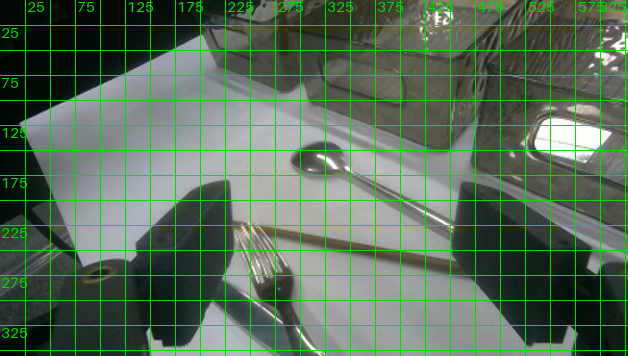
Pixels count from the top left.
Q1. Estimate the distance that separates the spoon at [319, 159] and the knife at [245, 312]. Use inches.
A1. Approx. 5.2 in.

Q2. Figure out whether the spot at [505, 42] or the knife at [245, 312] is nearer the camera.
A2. The knife at [245, 312].

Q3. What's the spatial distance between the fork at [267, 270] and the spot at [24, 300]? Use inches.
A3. Approx. 50.8 in.

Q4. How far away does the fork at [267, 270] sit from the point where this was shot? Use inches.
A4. Approx. 8.0 in.

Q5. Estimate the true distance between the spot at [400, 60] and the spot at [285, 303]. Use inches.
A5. Approx. 6.7 in.

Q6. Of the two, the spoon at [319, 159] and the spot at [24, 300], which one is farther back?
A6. The spot at [24, 300].

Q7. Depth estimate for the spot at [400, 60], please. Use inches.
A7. Approx. 8.4 in.

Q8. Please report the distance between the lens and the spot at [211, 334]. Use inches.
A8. Approx. 7.2 in.

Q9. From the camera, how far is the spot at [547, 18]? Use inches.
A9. Approx. 8.2 in.

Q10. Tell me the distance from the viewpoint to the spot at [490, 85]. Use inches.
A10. Approx. 7.2 in.

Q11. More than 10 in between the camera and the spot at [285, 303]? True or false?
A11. False.

